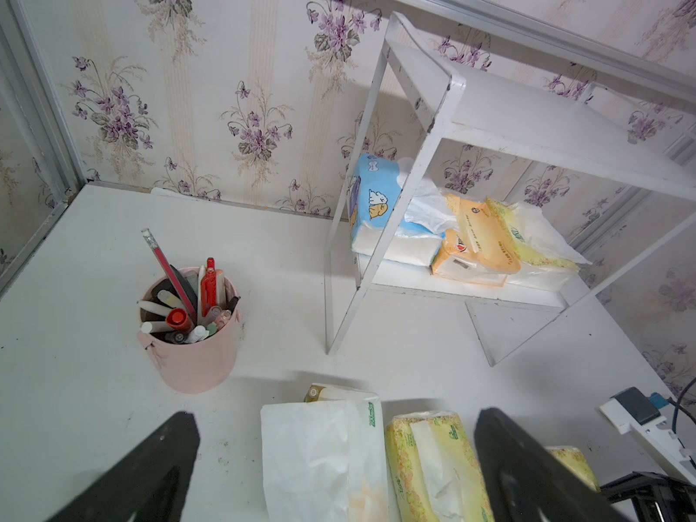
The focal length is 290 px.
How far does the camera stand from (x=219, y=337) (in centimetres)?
29.5

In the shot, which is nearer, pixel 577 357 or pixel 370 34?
pixel 370 34

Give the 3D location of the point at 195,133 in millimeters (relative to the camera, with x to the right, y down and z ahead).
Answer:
(-266, -208, 499)

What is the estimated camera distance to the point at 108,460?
0.292 metres

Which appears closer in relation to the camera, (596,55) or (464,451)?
(464,451)

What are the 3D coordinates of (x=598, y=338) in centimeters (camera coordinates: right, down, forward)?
(52.4, 15.2, 63.1)

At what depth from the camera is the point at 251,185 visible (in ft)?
1.923

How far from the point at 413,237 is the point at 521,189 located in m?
0.521

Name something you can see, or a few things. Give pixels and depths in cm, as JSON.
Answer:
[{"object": "pink pen cup", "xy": [197, 356], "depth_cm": 29.2}, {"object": "white shelf", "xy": [515, 121], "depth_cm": 24.8}]

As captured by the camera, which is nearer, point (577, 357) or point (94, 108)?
point (94, 108)

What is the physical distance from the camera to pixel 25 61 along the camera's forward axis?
0.383 m

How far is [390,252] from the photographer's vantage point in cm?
33.5

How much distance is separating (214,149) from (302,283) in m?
0.281

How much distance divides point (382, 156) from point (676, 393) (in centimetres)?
78.0

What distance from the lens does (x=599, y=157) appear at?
24.5cm

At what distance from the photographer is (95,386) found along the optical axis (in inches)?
12.87

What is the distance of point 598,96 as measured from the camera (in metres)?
0.557

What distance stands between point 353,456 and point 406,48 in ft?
1.309
